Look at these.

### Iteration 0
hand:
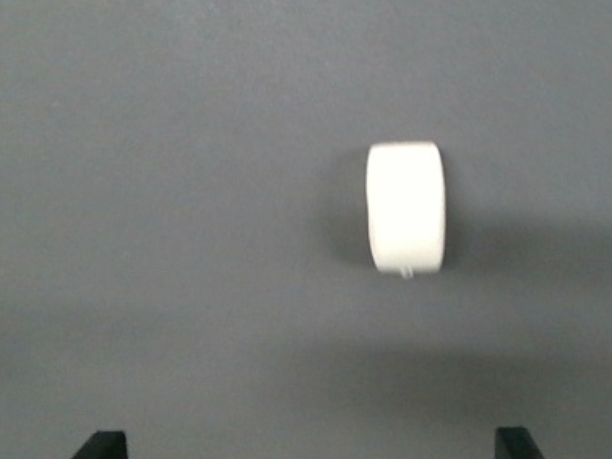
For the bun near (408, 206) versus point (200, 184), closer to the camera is the bun near (408, 206).
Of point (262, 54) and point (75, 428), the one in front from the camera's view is point (262, 54).

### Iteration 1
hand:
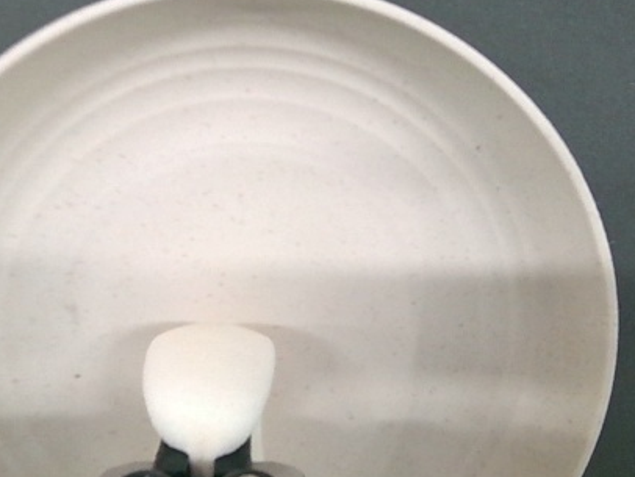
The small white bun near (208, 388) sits 14.8 centimeters from the camera.
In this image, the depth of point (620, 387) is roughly 20.4 centimeters.
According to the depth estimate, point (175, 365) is 15.5 centimeters from the camera.

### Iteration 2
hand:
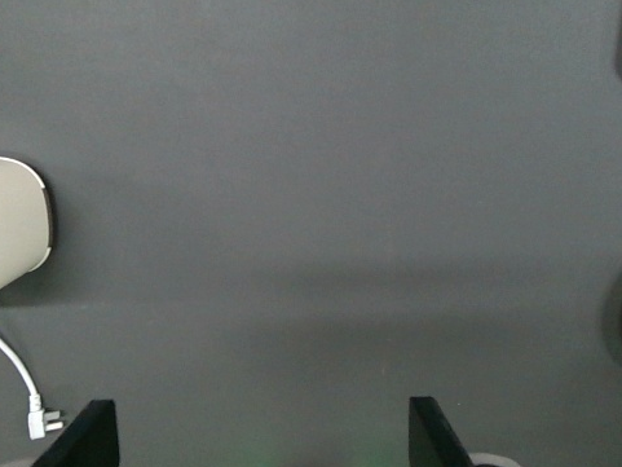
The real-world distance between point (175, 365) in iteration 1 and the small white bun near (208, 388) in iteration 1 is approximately 1.3 centimeters.
